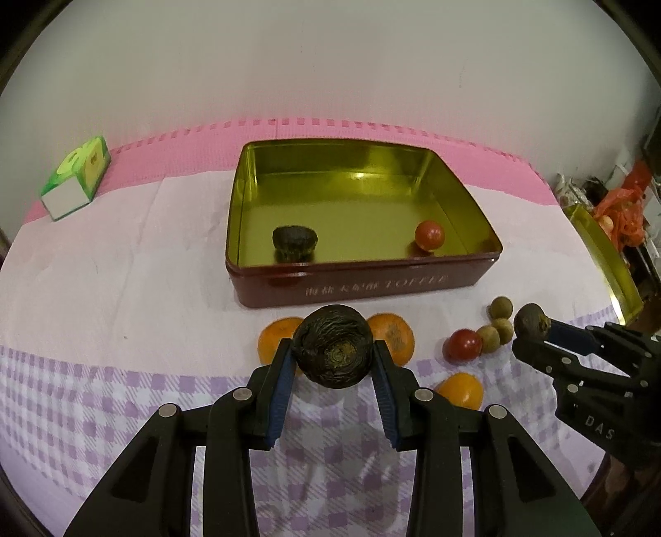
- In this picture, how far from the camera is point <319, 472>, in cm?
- Close to 13.1 cm.
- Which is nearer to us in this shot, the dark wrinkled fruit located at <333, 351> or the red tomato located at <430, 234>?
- the dark wrinkled fruit
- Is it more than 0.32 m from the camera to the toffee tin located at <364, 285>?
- no
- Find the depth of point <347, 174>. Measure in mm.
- 297 mm.
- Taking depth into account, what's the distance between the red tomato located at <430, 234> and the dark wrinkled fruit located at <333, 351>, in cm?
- 16.7 cm or so.
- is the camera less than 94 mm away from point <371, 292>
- no
